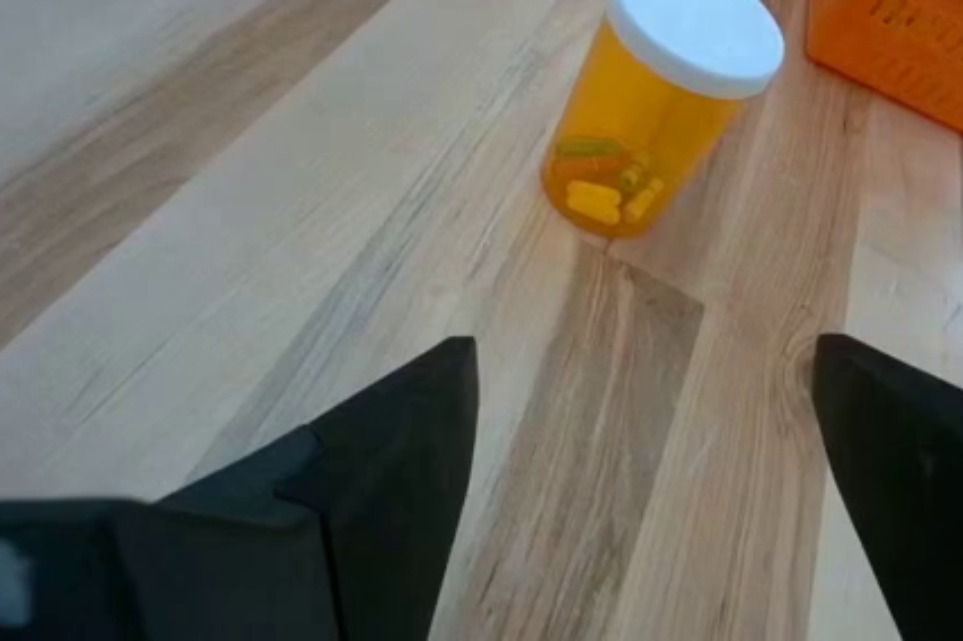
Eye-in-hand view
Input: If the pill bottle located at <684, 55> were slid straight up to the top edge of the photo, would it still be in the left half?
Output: No.
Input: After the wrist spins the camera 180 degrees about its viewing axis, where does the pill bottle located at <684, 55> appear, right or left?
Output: Left.
